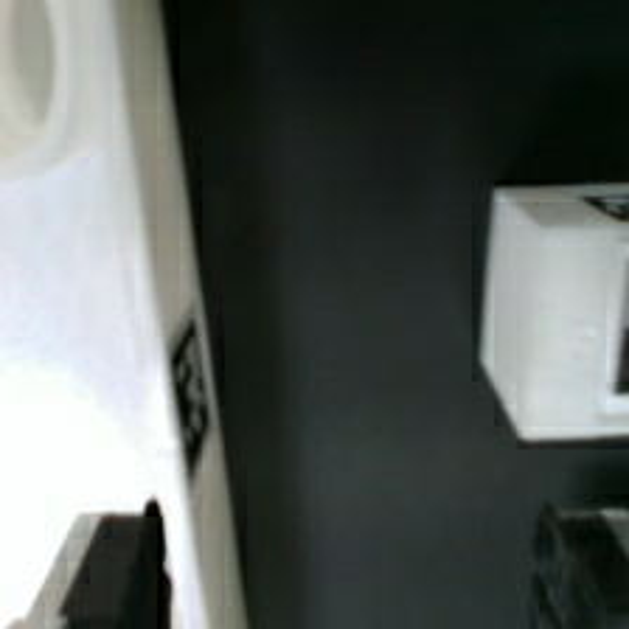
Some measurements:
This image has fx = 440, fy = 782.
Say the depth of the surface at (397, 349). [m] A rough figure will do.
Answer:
0.14 m from the camera.
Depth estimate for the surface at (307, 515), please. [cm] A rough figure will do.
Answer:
Approximately 15 cm.
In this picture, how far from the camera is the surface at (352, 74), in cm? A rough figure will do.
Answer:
The depth is 12 cm.
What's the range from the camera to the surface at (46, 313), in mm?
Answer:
The camera is 131 mm from the surface at (46, 313).
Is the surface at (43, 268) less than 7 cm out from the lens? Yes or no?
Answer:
No
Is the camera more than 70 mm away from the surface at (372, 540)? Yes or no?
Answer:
Yes
